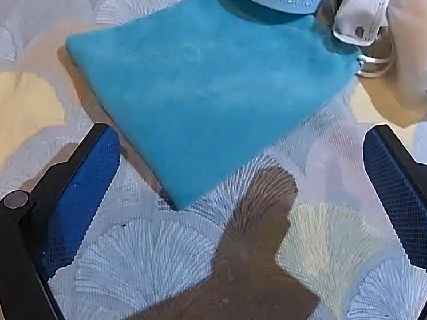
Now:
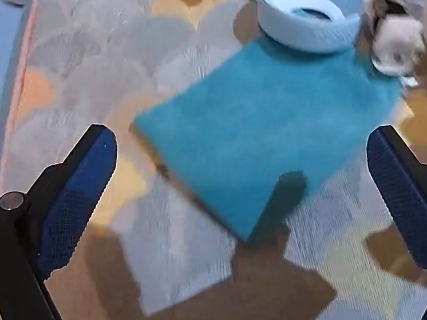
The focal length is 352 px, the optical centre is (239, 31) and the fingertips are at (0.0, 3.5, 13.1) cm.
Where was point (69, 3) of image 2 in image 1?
out of view
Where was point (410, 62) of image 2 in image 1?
[372, 36]
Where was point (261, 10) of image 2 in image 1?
out of view
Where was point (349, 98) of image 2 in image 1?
[304, 63]
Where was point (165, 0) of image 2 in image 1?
out of view
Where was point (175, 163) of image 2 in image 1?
[104, 93]
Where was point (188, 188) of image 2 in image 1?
[115, 122]
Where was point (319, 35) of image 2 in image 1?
out of view
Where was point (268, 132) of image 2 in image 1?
[213, 80]
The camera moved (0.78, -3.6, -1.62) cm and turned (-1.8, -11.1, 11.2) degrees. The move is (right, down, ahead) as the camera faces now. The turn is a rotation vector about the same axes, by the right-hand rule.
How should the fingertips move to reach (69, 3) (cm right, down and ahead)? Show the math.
Match in image 1: out of view, so can't triangulate
Estimated depth ≈ 25.6 cm
Right of the camera ≈ -13.5 cm
Down from the camera ≈ -2.3 cm
Offset = (right, down, depth) - fingertips = (-13.5, -2.3, 25.6) - (0.0, 3.5, 13.1) = (-13.5, -5.8, 12.5) cm
Between the fingers? no
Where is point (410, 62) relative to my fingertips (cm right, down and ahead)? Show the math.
Match in image 1: (372, 36)
Lens distortion: noticeable, but triangulation still works here
Corrected for the turn = (372, 36) rotated by (1.8, 11.1, -11.2) degrees = (454, -11)
Parallax in y = -11 - 62 = -73 px
Pixels from centre = -11 - 31 = -42 px
Depth = (focal length · move down - pixels from centre · move ahead) / parallax = (352 · (-3.6) - (-42) · (-1.62)) / (-73) = (-1267.2 - 68.04) / (-73) = -1335.24 / (-73) = 18.3 cm
Right of the camera ≈ 9.7 cm
Down from the camera ≈ 1.7 cm
Offset = (right, down, depth) - fingertips = (9.7, 1.7, 18.3) - (0.0, 3.5, 13.1) = (9.7, -1.8, 5.2) cm
Between the fingers? no
